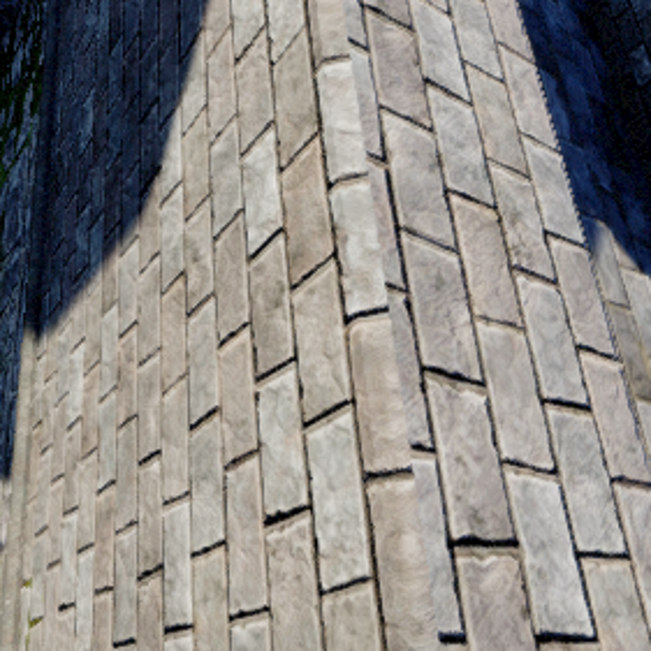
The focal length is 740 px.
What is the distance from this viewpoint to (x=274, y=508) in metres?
1.76

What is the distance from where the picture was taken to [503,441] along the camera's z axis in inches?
68.0

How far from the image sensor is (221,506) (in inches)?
77.2

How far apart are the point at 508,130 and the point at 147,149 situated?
4.70ft

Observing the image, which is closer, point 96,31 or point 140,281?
point 140,281

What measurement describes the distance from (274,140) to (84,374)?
148 centimetres

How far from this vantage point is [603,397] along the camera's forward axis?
82.0 inches

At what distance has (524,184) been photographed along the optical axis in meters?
2.33

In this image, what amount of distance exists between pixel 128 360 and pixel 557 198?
1567 mm

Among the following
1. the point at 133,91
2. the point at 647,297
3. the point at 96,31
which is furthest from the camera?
the point at 647,297

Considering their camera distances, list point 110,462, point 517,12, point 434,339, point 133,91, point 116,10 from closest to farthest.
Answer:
point 434,339, point 110,462, point 517,12, point 133,91, point 116,10

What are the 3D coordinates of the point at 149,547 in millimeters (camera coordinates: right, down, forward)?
(-563, 708, 2252)

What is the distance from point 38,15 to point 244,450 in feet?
26.7

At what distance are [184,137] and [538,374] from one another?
1550 millimetres

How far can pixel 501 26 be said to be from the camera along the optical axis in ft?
8.96

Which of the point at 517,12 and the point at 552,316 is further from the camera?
the point at 517,12

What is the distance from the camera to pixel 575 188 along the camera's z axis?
5.05 meters

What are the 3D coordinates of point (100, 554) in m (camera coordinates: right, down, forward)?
(-0.82, 0.83, 2.55)

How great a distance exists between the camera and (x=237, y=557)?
6.05ft

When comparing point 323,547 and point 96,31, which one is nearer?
point 323,547

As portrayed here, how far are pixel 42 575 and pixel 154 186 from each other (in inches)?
67.3

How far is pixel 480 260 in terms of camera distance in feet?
6.56

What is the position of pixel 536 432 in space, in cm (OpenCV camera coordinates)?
(49, 26, 182)
